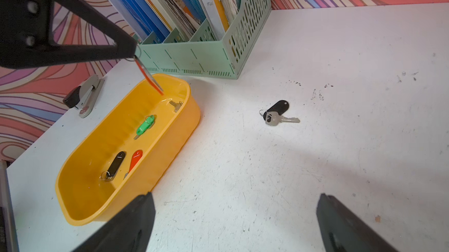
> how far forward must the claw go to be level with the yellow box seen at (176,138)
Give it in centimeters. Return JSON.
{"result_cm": 17.7}
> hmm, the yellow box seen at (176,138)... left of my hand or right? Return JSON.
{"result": "left"}
